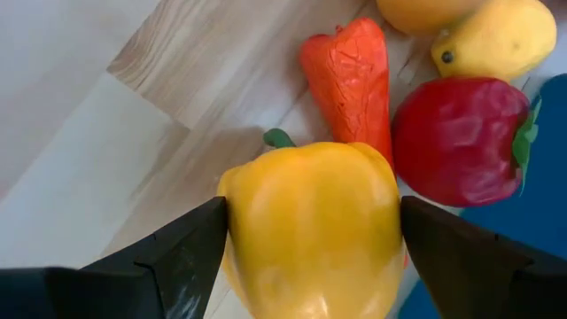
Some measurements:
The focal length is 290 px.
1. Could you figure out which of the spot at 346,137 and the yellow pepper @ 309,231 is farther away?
spot at 346,137
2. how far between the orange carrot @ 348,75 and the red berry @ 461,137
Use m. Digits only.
0.056
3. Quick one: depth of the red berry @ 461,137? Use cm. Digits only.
12.3
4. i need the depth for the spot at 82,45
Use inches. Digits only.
4.6
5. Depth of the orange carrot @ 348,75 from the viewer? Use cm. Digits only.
12.7
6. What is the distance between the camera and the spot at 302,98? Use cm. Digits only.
15.1
